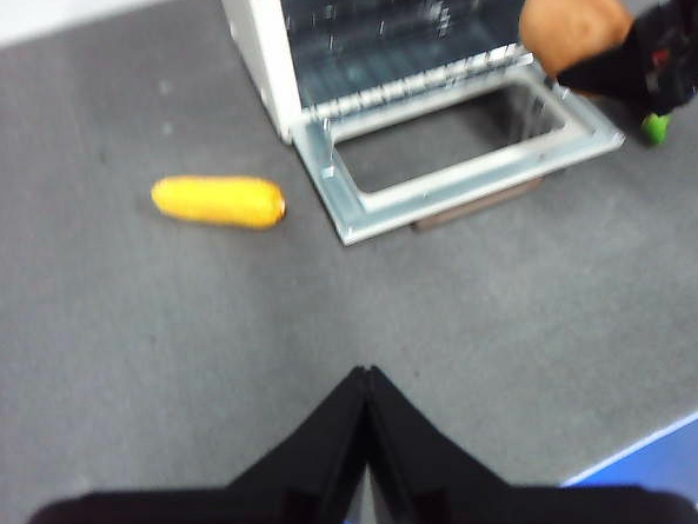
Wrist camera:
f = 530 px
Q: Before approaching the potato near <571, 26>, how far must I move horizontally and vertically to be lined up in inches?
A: Adjust 6.0 inches right and 4.1 inches up.
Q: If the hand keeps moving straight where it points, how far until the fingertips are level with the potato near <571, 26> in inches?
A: Roughly 13.2 inches.
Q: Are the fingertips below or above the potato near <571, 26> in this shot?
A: The fingertips appear below the potato near <571, 26> in the shot.
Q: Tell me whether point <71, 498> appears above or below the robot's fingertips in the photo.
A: Point <71, 498> appears below the robot's fingertips in the photo.
